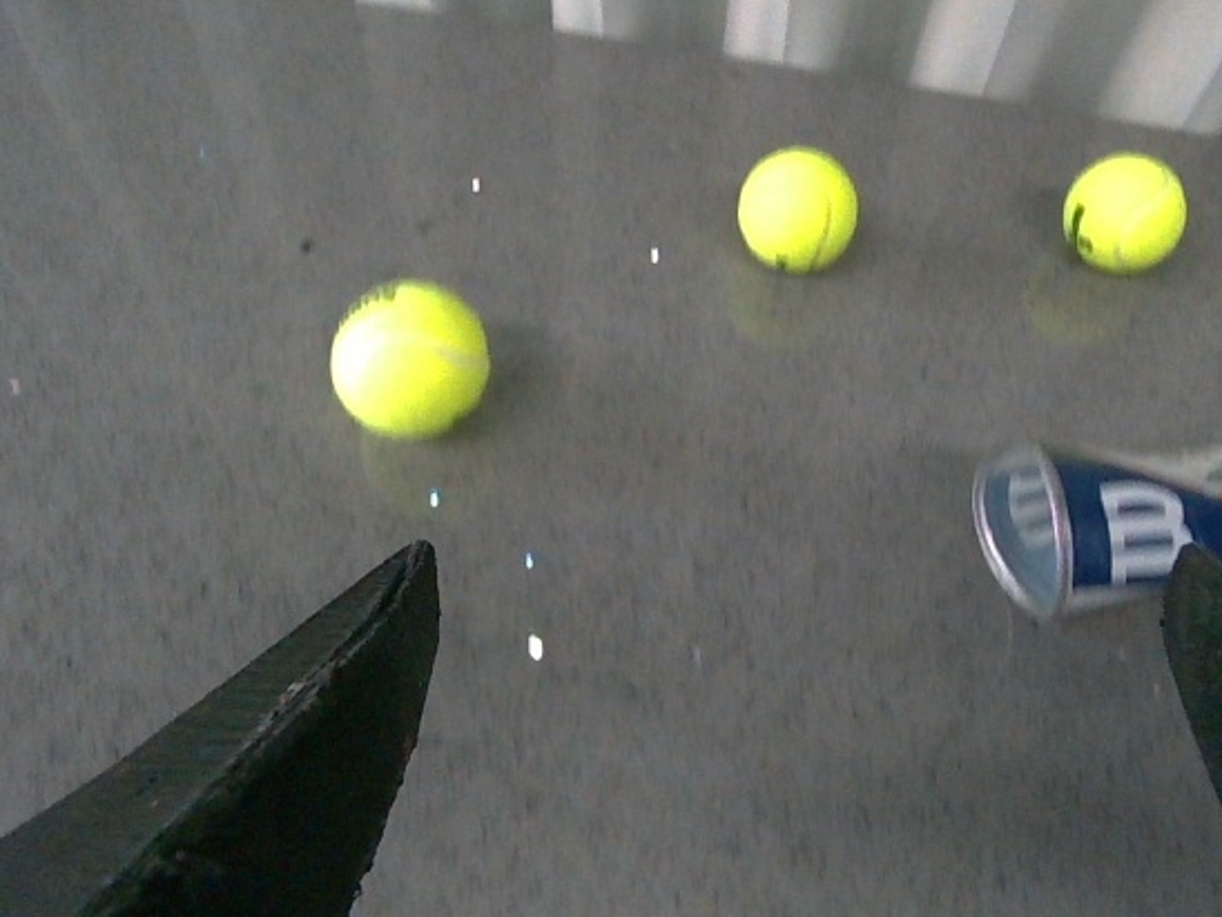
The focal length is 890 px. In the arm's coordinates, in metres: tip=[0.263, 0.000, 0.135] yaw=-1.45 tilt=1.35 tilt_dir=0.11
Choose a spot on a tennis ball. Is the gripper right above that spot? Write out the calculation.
Tennis ball: at (409, 346)
Going straight down, the gripper lands: below the picture
Gap right in the picture ≈ -0.123 m
Gap up in the picture ≈ 0.230 m
Picture right, in the arm's axes = (cos(yaw), sin(yaw)) = (cos(-1.45), sin(-1.45)) = (0.121, -0.993)
Picture up, in the arm's axes = (-sin(yaw), cos(yaw)) = (0.993, 0.121)
Move = gap right × picture right + gap up × picture up = -0.123 × (0.121, -0.993) + 0.230 × (0.993, 0.121) = (0.214, 0.150) m
Target = tip + move = (0.263, 0.000) + (0.214, 0.150) = (0.477, 0.150) m
Length of the move = √(0.214² + 0.150²) = 0.261 m
Lined up (within 0.02 m)? 0.261 ≥ 0.02, so no
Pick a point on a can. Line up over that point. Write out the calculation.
Can: at (1082, 527)
Going straight down, the gripper lands: below the picture
Gap right in the picture ≈ 0.146 m
Gap up in the picture ≈ 0.152 m
Picture right, in the arm's axes = (cos(yaw), sin(yaw)) = (cos(-1.45), sin(-1.45)) = (0.121, -0.993)
Picture up, in the arm's axes = (-sin(yaw), cos(yaw)) = (0.993, 0.121)
Move = gap right × picture right + gap up × picture up = 0.146 × (0.121, -0.993) + 0.152 × (0.993, 0.121) = (0.169, -0.127) m
Target = tip + move = (0.263, 0.000) + (0.169, -0.127) = (0.432, -0.127) m
Length of the move = √(0.169² + (-0.127)²) = 0.211 m
Already lined up (within 0.02 m)? 0.211 ≥ 0.02, so no
